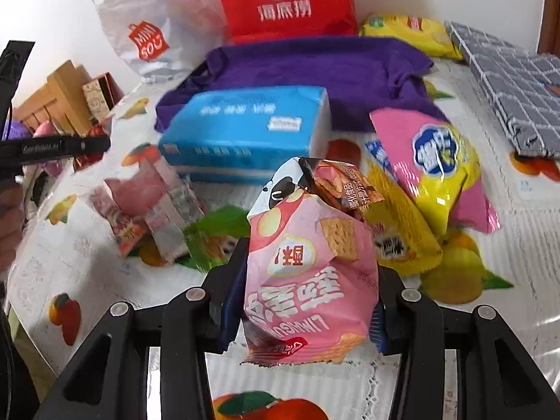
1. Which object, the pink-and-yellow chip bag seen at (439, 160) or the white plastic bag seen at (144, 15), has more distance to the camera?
the white plastic bag
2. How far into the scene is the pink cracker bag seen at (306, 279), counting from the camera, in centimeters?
7.3 cm
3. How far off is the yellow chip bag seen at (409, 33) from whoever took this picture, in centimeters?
37.7 cm
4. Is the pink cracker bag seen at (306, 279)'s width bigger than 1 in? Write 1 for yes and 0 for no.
1
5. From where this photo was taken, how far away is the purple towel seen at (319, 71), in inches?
14.8 in
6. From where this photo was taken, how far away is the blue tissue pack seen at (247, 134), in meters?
0.209 m
